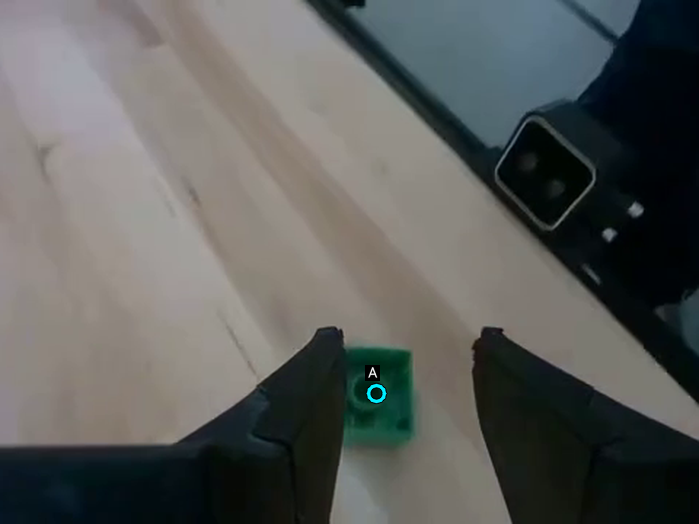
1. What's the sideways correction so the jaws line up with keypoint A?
left: 0.7 centimeters
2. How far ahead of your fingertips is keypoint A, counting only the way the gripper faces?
4.9 centimeters
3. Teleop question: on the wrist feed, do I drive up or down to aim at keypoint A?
down
